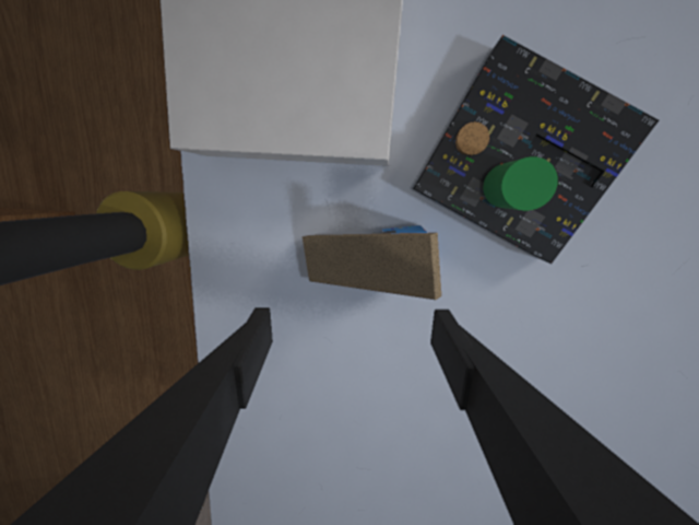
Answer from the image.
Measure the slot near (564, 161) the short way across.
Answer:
1.7 centimeters
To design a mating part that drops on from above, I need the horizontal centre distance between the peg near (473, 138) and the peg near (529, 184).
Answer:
5.3 centimeters
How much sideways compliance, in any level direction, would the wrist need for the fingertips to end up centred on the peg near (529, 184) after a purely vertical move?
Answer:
13.4 centimeters
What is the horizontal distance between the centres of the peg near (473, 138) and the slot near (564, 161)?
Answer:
8.3 centimeters
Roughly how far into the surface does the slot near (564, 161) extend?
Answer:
0.6 centimeters
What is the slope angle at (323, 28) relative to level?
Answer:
0°
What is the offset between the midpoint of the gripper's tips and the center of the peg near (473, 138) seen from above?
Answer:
13.2 centimeters
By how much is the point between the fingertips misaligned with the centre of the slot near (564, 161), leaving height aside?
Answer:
18.5 centimeters
